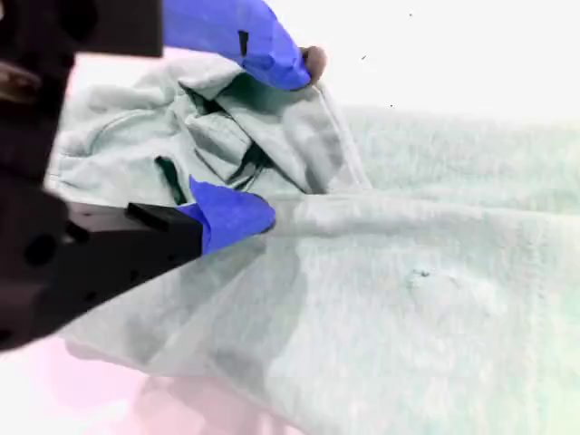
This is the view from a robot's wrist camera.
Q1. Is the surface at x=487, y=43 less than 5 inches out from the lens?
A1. Nope.

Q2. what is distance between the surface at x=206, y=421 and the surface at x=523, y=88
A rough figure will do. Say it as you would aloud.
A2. Eight inches.

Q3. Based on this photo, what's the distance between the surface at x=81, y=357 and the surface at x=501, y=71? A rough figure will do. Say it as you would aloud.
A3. Ten inches.

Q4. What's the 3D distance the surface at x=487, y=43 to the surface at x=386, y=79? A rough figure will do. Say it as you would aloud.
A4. Two inches.

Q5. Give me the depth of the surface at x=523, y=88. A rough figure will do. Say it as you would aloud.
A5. Six inches.

